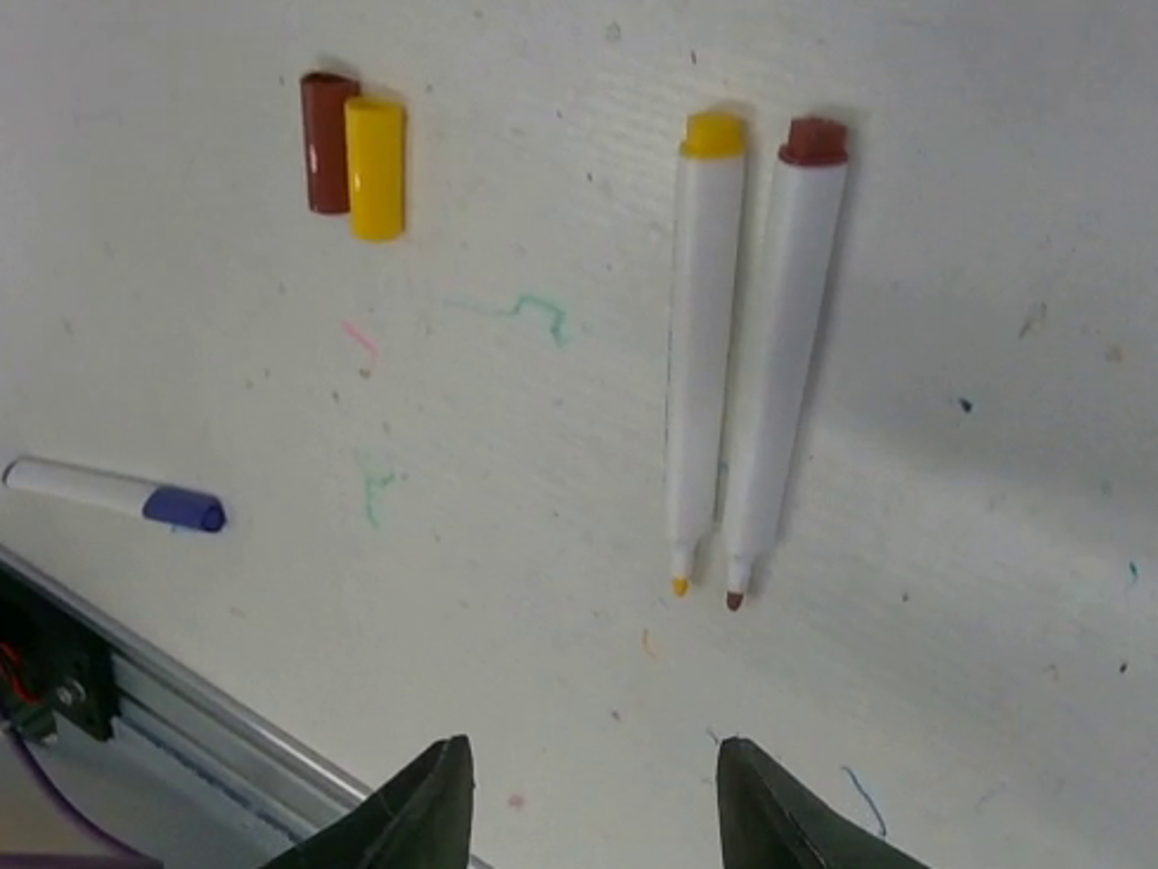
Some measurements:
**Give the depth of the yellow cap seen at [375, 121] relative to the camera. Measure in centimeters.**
20.9 cm.

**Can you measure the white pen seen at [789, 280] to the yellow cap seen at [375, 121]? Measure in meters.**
0.102 m.

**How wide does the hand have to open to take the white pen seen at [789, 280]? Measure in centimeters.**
1.3 cm.

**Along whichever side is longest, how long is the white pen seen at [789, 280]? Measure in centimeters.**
10.9 cm.

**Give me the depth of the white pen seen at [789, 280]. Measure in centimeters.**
18.3 cm.

